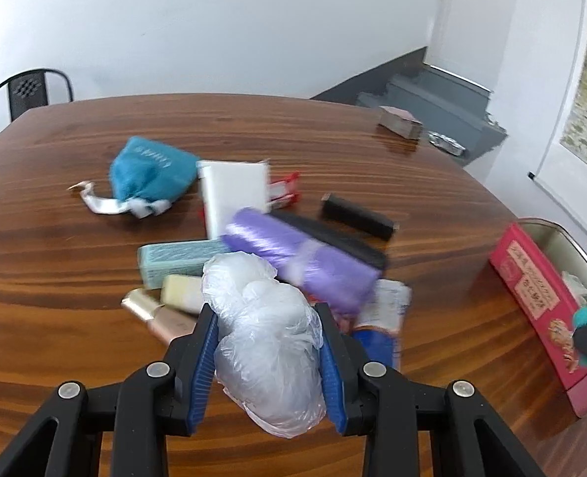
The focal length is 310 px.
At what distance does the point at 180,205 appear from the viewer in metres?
0.294

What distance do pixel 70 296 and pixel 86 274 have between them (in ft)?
0.084

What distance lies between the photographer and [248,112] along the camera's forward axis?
0.568 m

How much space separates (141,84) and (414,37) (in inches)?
73.19

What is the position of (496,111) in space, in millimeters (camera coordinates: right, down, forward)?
(1117, -669, 1275)

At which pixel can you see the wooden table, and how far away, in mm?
(21, 250), 198 mm

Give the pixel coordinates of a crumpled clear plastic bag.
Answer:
(268, 349)

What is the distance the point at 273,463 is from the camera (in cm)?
13.2

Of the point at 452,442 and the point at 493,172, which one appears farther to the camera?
the point at 493,172

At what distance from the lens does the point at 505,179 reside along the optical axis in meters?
1.253

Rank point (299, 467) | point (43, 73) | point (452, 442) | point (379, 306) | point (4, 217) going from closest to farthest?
1. point (452, 442)
2. point (299, 467)
3. point (379, 306)
4. point (4, 217)
5. point (43, 73)

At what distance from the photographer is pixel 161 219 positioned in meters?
0.272

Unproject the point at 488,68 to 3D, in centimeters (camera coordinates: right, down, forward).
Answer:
(117.6, -97.8, 130.8)

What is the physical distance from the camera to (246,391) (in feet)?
0.291

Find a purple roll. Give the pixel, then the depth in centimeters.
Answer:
[303,255], 18.7 centimeters

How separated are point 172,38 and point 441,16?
5.969 ft

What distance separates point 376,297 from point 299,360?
0.125m

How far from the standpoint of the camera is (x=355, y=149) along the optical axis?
19.94 inches

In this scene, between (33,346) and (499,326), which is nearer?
(33,346)

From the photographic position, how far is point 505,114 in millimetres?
1209
